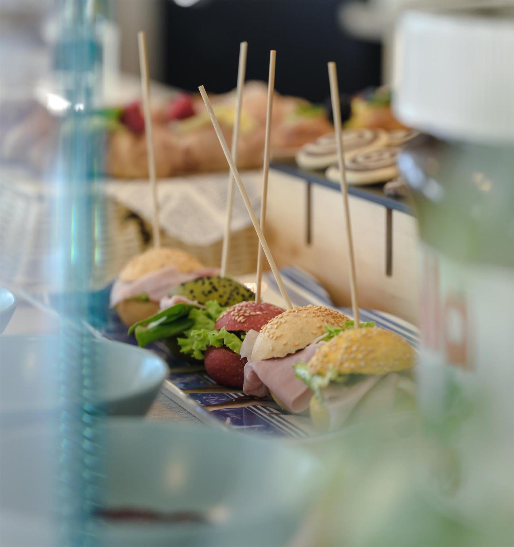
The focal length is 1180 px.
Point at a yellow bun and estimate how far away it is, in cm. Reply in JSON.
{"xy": [363, 353], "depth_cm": 61.3}
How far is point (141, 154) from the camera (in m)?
1.240
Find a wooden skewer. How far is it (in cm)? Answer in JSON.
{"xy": [343, 191], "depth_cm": 70.1}
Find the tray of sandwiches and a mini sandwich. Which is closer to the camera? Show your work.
Tray of sandwiches: pixel (257, 351), depth ≈ 67.9 cm
Mini sandwich: pixel (191, 315), depth ≈ 77.2 cm
Comparison: 67.9 < 77.2
Closer to the camera: tray of sandwiches
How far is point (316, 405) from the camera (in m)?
0.618
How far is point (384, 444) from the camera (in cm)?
45.8
